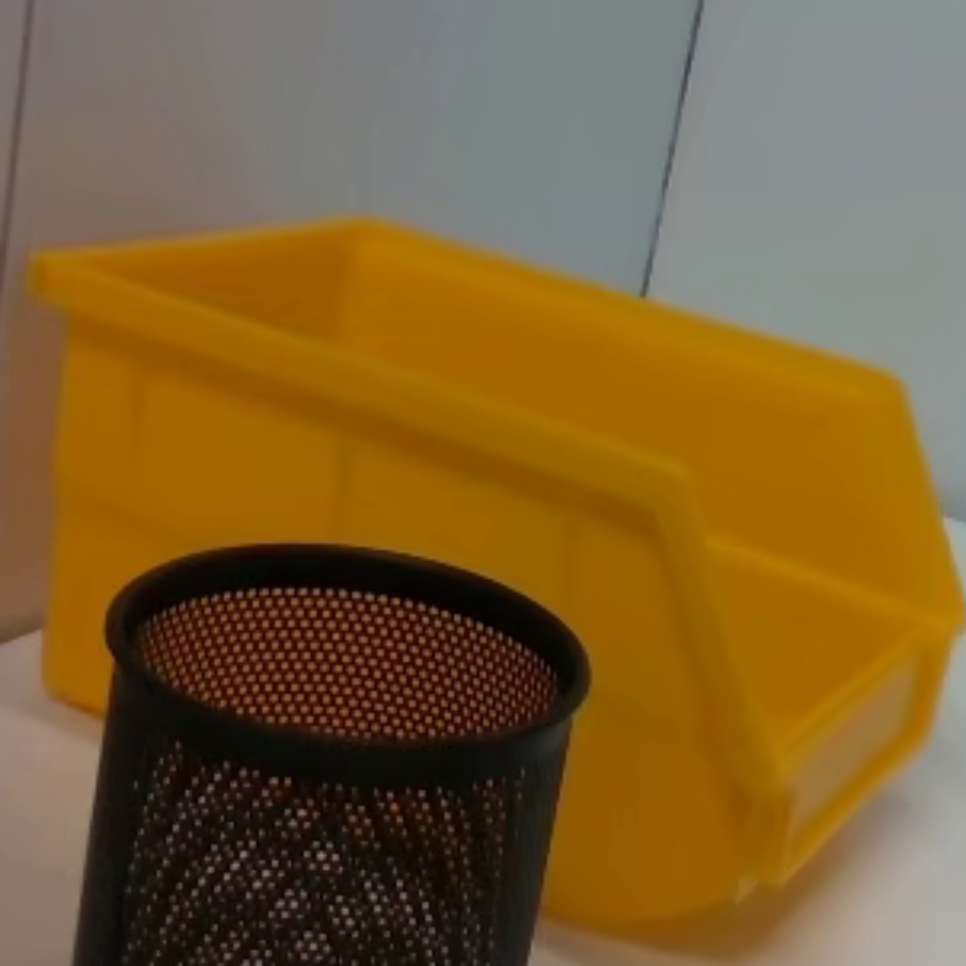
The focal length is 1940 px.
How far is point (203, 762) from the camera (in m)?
0.30
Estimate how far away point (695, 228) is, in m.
0.86
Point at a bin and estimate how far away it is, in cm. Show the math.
Pixel: (228, 398)
Endpoints: (58, 441), (932, 709)
Span in pixels = √((932 − 58)² + (709 − 441)²) = 914 px
Actual span ≈ 23.5 cm
Depth = focal length × actual span ÷ span in pixels = 1940 × 23.5 ÷ 914 = 49.9 cm
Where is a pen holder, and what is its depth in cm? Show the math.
Pixel: (318, 884)
Endpoints: (94, 816), (543, 865)
Span in pixels = √((543 − 94)² + (865 − 816)²) = 452 px
Actual span ≈ 7.4 cm
Depth = focal length × actual span ÷ span in pixels = 1940 × 7.4 ÷ 452 = 31.8 cm
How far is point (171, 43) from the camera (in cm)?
53.9
